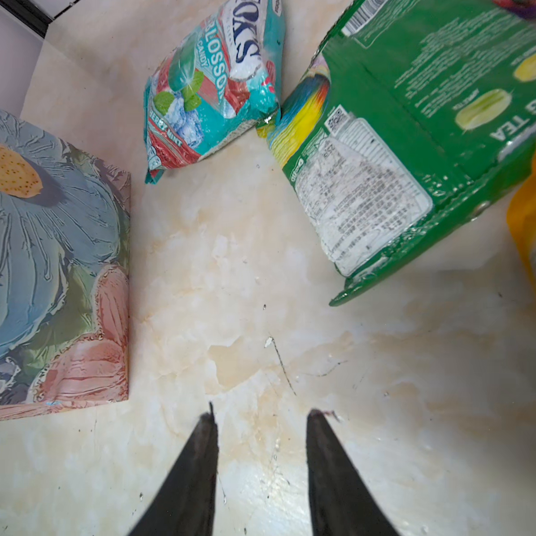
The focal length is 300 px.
(1) Is the straight-line distance from the robot's fingertips to the green pouch more than 0.3 m?
Solution: No.
(2) Holding the yellow-green snack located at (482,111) in place, would the gripper need a rightward shift to come in line with it?
Solution: Yes.
